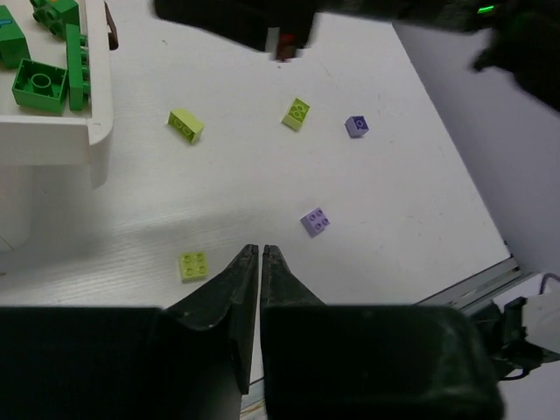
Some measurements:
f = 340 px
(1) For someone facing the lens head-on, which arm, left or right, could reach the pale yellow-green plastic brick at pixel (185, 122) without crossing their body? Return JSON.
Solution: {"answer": "right"}
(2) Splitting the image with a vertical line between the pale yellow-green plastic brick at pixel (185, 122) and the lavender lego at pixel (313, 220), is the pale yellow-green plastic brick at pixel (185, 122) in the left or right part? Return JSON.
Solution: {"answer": "left"}
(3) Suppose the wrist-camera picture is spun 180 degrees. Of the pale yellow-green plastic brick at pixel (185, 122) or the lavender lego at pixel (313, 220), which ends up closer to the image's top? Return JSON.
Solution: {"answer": "the lavender lego"}
